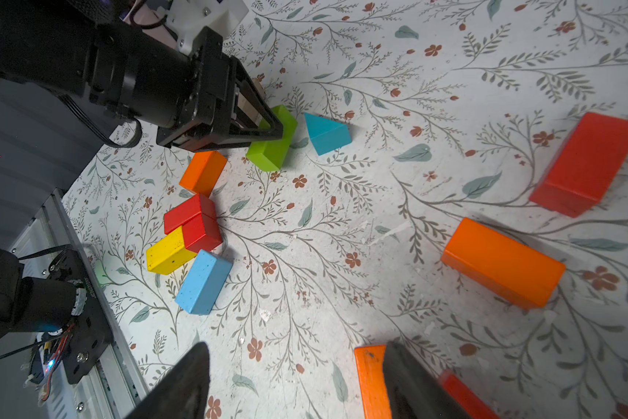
The picture puts the green brick at column 265, row 153 at a depth of 25.3 centimeters.
The blue block at column 201, row 287 has a width of 3.8 centimeters.
